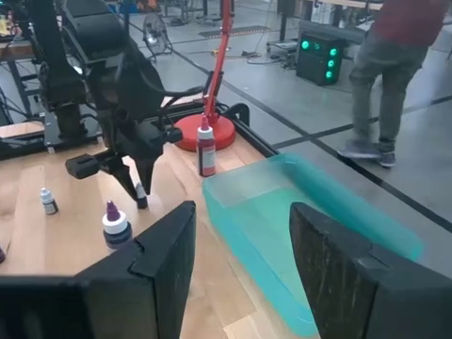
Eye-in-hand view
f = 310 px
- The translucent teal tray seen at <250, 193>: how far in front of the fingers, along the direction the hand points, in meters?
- 0.390 m
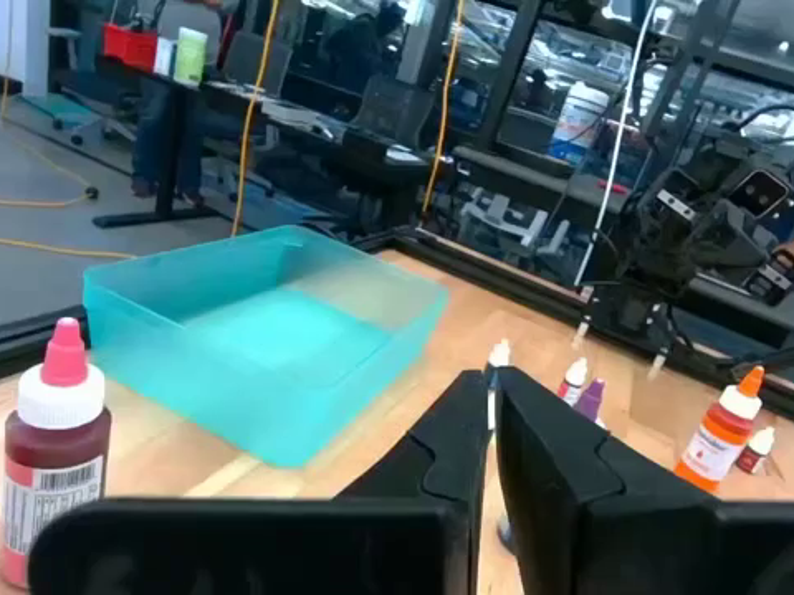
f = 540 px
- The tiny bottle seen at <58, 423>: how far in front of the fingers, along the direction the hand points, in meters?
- 0.075 m
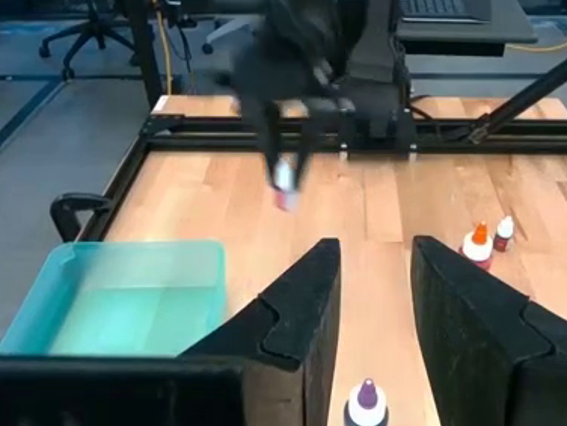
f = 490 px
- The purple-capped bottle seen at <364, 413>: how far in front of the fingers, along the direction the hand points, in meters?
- 0.175 m
